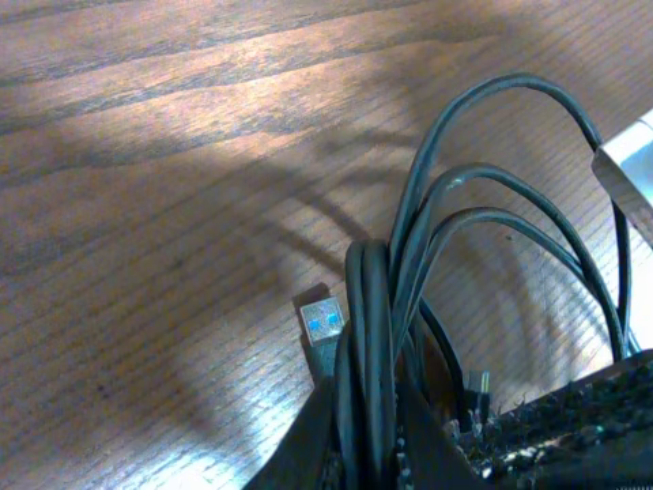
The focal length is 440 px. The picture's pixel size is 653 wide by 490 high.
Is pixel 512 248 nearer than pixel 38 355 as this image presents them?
No

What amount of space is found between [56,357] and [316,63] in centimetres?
12.0

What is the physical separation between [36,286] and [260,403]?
0.07m

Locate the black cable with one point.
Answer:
(367, 313)

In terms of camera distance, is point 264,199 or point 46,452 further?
point 264,199

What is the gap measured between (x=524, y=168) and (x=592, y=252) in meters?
0.05

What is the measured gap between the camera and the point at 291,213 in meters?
0.15

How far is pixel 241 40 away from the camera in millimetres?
149

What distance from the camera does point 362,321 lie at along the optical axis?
0.09 m

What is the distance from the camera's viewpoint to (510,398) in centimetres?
16.8

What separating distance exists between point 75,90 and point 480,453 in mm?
153

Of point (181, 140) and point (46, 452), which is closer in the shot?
point (46, 452)

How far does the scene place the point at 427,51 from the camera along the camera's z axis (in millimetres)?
176

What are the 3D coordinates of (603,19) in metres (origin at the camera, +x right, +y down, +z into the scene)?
(0.147, -0.120, 0.220)

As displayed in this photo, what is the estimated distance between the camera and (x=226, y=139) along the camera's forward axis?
0.14 meters

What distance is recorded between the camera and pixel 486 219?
6.52 inches

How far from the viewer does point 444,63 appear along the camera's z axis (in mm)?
178

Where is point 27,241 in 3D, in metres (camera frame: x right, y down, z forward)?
(-0.077, -0.001, 0.121)
